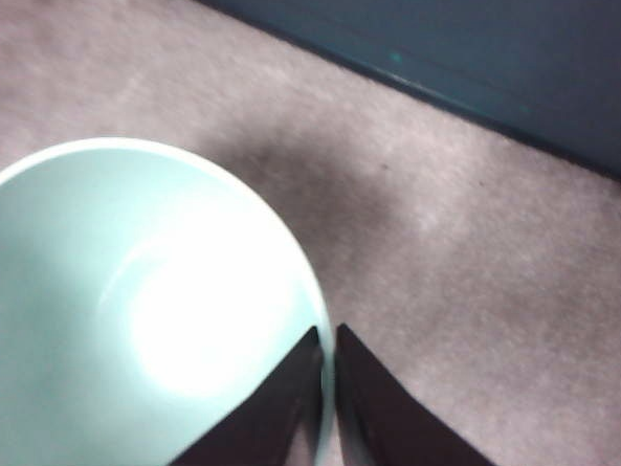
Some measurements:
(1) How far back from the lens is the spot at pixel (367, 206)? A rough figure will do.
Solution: 7 inches
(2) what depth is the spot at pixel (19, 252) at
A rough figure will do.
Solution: 6 inches
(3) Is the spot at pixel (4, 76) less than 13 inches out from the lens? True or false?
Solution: True
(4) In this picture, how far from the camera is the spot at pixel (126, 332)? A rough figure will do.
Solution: 7 inches
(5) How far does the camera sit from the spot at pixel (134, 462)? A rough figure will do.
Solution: 6 inches
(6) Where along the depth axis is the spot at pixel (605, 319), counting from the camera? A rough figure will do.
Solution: 6 inches
